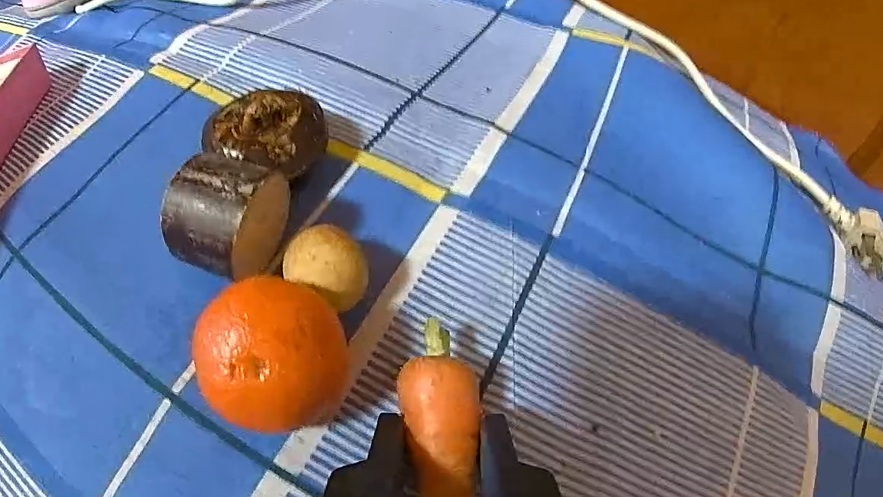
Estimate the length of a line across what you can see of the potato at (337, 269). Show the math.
True span ≈ 2.6 cm
Endpoints: (291, 240), (367, 287)
Apparent span = √((367 − 291)² + (287 − 240)²) = 89 px
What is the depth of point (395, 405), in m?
0.130
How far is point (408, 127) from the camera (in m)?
0.185
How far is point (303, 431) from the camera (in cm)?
12.3
